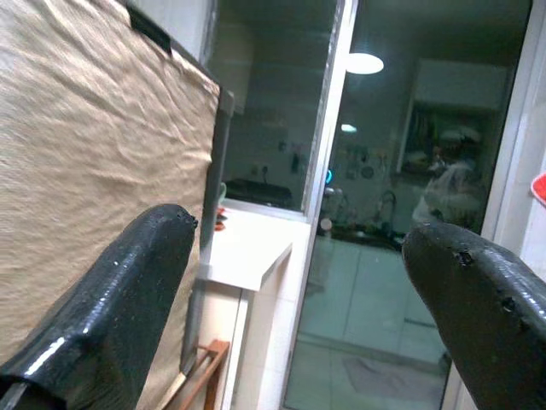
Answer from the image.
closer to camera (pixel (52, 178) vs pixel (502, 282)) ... Pixel (502, 282).
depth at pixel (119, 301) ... 2.4 inches.
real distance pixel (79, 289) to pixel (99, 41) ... 10.1 inches.
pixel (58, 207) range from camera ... 9.6 inches.
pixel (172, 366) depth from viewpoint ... 19.0 inches.
